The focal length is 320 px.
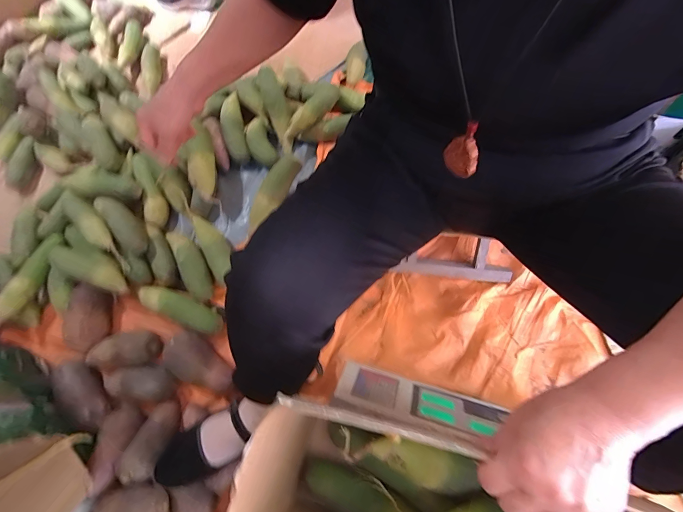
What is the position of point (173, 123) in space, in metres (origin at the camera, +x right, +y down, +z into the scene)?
(-0.234, -0.185, 0.452)

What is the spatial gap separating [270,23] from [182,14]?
1.096 m

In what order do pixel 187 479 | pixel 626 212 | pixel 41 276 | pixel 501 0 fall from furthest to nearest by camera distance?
pixel 41 276 → pixel 187 479 → pixel 626 212 → pixel 501 0

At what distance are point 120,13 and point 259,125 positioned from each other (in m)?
0.837

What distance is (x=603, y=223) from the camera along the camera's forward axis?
41.4 centimetres

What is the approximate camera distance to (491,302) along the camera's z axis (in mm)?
673

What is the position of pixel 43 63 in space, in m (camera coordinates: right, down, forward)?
(-1.013, -0.655, 1.101)

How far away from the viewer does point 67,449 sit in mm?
516

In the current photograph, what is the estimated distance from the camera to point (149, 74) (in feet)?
3.429

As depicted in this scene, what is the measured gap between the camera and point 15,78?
3.373ft

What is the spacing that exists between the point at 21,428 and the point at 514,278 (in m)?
0.886

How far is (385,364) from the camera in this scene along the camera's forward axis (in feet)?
2.098

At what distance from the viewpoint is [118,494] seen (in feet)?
1.679

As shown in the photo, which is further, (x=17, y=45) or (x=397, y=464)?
(x=17, y=45)

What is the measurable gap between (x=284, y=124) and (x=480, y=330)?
2.300 ft

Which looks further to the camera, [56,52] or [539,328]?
[56,52]

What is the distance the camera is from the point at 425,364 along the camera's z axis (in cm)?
63.2

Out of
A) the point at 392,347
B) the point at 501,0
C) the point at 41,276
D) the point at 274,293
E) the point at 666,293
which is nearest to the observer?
the point at 501,0

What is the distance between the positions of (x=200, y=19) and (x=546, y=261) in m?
1.407

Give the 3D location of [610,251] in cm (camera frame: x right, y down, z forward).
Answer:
(32.8, -0.6, 39.5)

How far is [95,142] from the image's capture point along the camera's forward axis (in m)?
0.898

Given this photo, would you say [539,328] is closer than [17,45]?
Yes

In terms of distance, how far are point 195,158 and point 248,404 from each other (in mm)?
556
